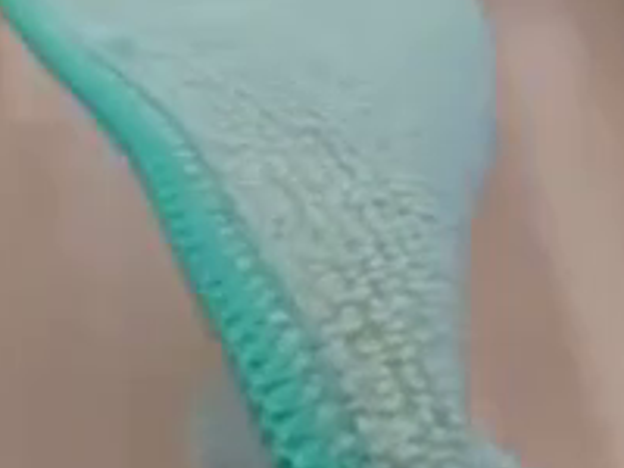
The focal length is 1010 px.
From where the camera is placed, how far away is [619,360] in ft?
1.460

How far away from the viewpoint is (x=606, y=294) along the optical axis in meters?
0.462

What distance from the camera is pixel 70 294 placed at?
433 millimetres

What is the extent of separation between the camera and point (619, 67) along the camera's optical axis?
0.530 metres

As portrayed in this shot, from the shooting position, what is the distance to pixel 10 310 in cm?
42.6

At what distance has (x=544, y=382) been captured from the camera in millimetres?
436

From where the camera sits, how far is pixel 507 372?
0.437 m

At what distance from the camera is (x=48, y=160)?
465mm

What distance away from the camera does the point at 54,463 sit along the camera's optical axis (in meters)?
0.395

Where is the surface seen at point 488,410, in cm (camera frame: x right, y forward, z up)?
(7.4, 42.7, -7.5)

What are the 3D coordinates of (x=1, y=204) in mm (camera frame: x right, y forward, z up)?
(-139, 451, 13)
